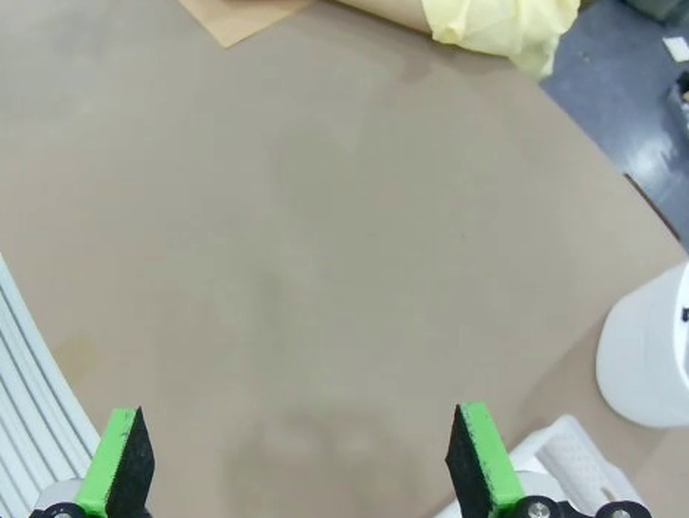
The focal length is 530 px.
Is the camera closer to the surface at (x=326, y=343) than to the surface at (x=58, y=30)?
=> Yep.
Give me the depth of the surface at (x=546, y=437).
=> 0.385 m.
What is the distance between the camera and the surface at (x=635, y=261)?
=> 0.515 m.
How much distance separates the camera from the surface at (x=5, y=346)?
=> 0.592 m.
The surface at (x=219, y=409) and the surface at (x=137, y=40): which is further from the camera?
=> The surface at (x=137, y=40).
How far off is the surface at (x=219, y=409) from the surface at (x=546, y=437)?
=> 0.278 m.
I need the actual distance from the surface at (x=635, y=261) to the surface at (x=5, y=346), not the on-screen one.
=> 0.761 m.
